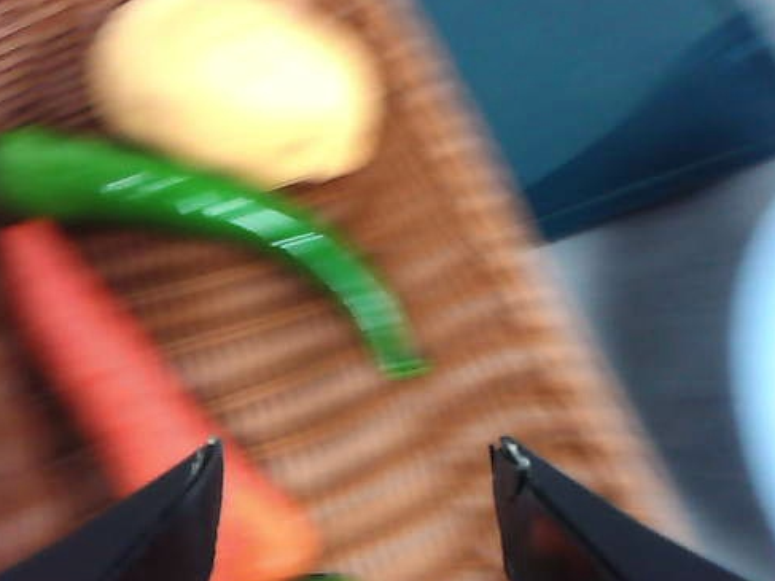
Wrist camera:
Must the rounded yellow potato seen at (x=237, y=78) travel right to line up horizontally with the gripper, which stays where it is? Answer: yes
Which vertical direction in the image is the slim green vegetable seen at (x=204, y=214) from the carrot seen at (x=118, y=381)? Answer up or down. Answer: up
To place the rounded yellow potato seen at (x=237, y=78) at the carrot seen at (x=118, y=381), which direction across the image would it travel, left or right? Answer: left
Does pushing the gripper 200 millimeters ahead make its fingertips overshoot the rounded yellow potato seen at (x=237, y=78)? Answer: yes
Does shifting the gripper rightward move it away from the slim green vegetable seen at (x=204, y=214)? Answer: yes
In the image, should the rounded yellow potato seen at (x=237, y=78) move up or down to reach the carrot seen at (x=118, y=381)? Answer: down
